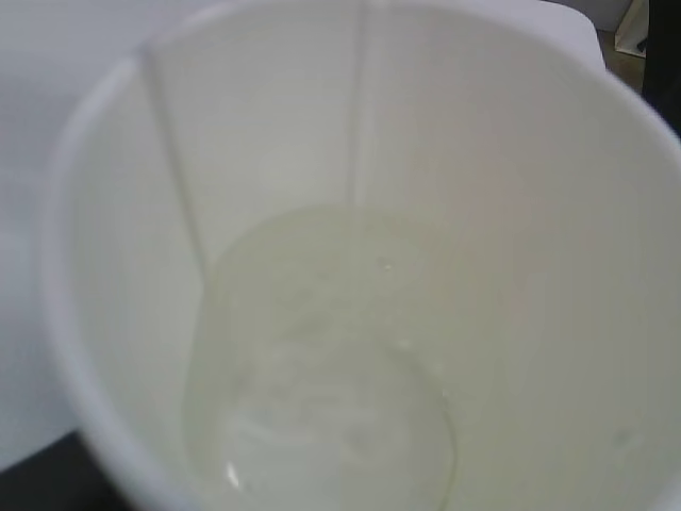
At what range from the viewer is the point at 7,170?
0.248 metres

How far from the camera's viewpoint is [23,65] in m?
0.303

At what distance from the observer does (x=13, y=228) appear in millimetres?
231

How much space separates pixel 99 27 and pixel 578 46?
346 millimetres

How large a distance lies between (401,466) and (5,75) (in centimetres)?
29.2

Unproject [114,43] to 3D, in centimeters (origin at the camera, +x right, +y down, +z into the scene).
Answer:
(-14.0, -12.1, 32.7)

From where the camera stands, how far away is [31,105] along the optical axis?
0.283 m

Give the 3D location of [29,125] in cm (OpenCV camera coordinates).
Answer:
(-16.1, -5.9, 27.4)

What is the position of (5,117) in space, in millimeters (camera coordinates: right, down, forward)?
(-174, -63, 275)

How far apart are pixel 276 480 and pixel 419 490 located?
0.050 m

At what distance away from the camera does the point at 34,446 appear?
177 mm

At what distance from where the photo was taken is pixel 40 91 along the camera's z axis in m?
0.291

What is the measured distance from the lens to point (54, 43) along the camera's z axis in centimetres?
32.0

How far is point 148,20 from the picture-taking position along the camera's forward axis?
347 millimetres

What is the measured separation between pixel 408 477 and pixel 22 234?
18.9 cm

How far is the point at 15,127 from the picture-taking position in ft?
0.890
